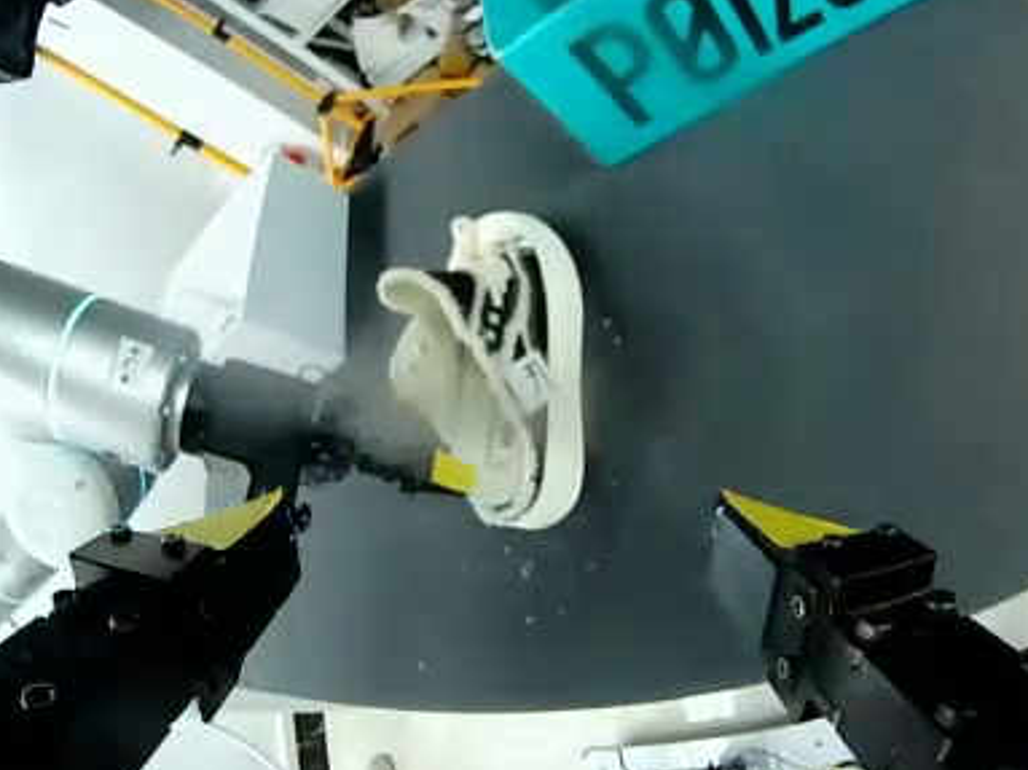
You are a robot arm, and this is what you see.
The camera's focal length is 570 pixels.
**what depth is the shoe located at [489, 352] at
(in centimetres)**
37.1

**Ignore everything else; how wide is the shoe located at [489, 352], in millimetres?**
140

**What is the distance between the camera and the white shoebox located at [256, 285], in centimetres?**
58.7

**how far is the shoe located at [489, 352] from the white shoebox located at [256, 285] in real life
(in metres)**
0.348

